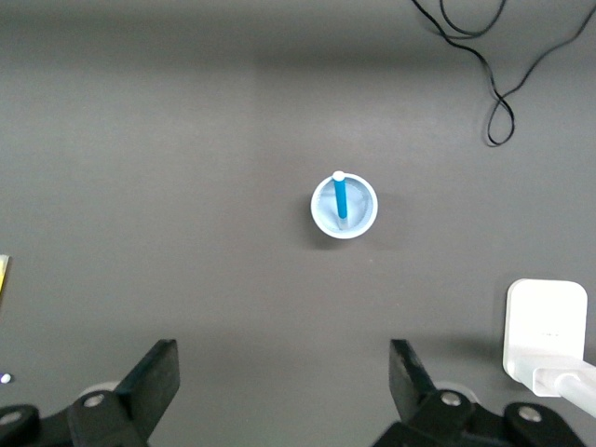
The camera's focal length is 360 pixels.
| point-to-point distance the surface at column 570, row 152–the surface at column 562, row 111 | 7 centimeters |
| the surface at column 52, row 60 distance from the surface at column 422, row 83 | 62 centimeters |
| the surface at column 422, row 83 observed depth | 58 centimeters |
| dist the surface at column 109, row 106 to the surface at column 398, row 333 | 62 centimeters |
| lens-to-surface at column 562, row 111 distance | 58 centimeters |
| camera range to the surface at column 570, row 152 | 58 centimeters |
